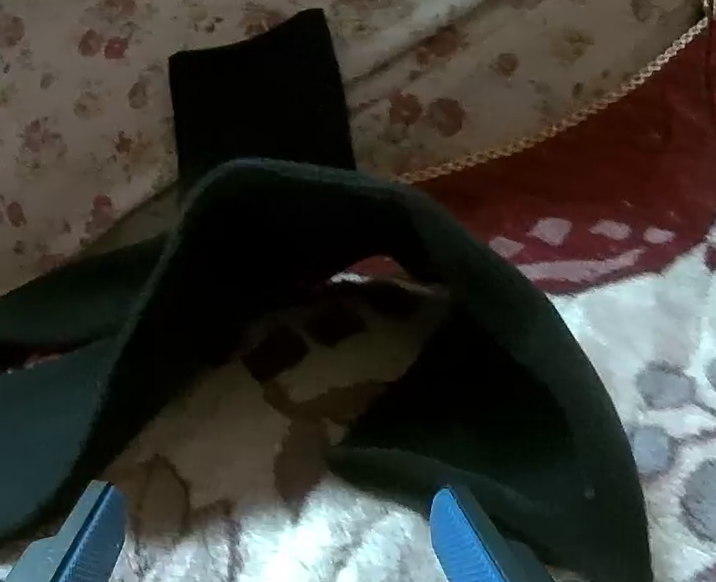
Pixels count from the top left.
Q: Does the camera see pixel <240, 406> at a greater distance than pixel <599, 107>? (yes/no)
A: no
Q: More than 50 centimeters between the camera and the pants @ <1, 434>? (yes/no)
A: no
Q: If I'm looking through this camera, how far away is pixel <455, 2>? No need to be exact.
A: 28 centimeters
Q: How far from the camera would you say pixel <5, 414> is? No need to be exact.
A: 22 centimeters
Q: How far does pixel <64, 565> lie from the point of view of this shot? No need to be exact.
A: 7 centimeters
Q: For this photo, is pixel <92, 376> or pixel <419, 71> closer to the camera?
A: pixel <92, 376>
